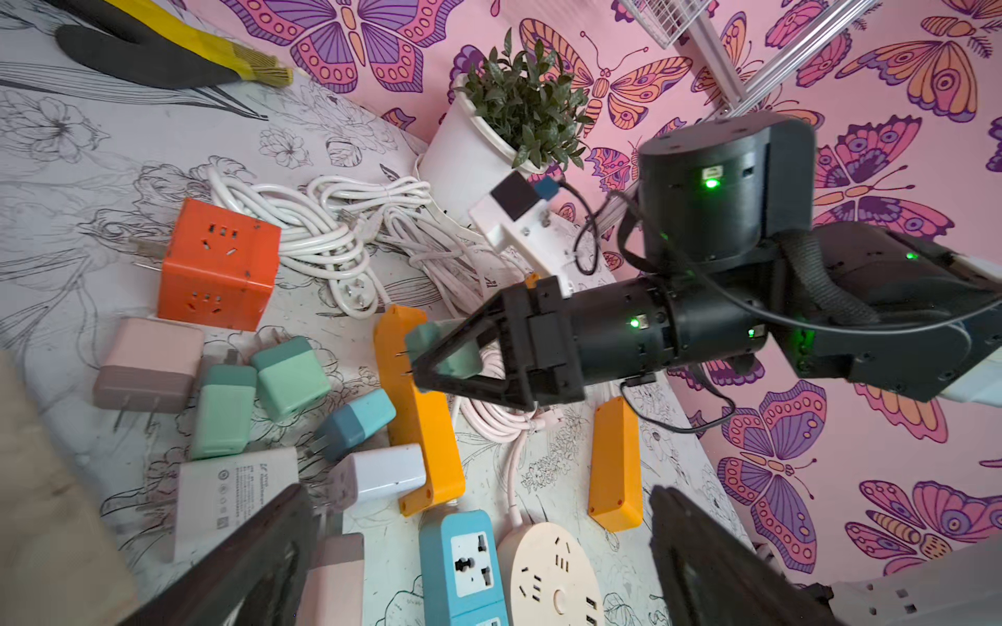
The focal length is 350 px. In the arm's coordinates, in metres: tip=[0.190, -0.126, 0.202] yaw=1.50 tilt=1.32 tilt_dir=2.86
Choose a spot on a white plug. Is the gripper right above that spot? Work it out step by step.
White plug: pixel (384, 472)
Where the gripper would land: (280, 596)
Error right in the image ≈ 0.029 m
Error up in the image ≈ 0.058 m
Image right, in the arm's axes = (cos(yaw), sin(yaw)) = (cos(1.50), sin(1.50)) = (0.071, 0.997)
Image up, in the arm's axes = (-sin(yaw), cos(yaw)) = (-0.997, 0.071)
Move = error right × image right + error up × image up = 0.029 × (0.071, 0.997) + 0.058 × (-0.997, 0.071) = (-0.056, 0.033) m
New position = tip + move = (0.190, -0.126) + (-0.056, 0.033) = (0.134, -0.093) m
Distance to move = √((-0.056)² + 0.033²) = 0.065 m
Lined up (within 0.02 m)? 0.065 ≥ 0.02, so no
